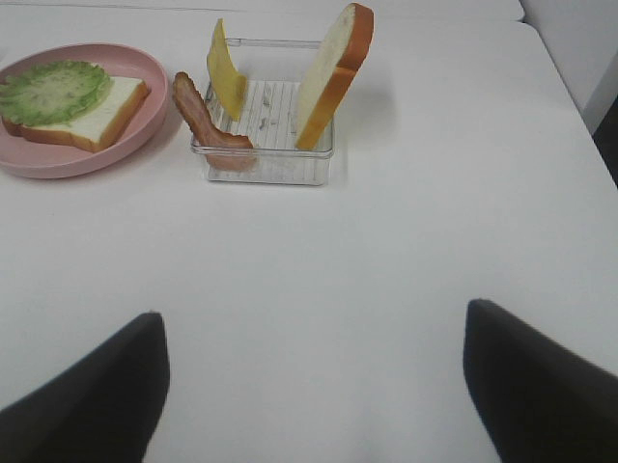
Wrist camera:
**Question:** what sideways move puts the gripper in line with the bacon strip?
Options: 0.102 meters left | 0.102 meters right
**Answer:** 0.102 meters left

**Question:** Please tell me how far I should go up or down in the gripper frame to center on the bacon strip. Use meters.
**Answer:** 0.014 meters up.

